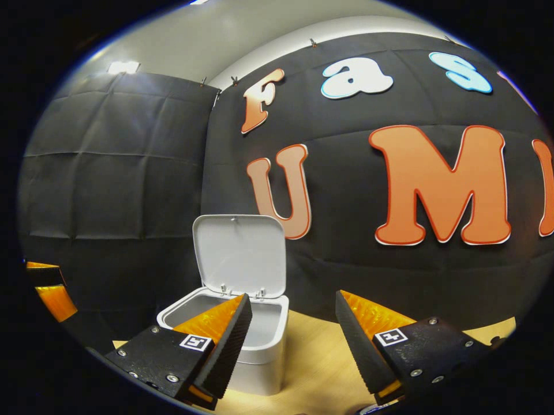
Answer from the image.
<question>I need the actual distance from the spot at (370, 180) to the spot at (359, 333), not the on-screen one. A rough figure will do. Spell it out.</question>
<answer>sixteen inches</answer>
<question>The spot at (234, 120) is how far from the camera? A rough figure will do. Spell it out.</question>
<answer>thirty-one inches</answer>
<question>Would the spot at (363, 172) be more than 30 inches from the camera in this shot? (yes/no)</question>
<answer>no</answer>
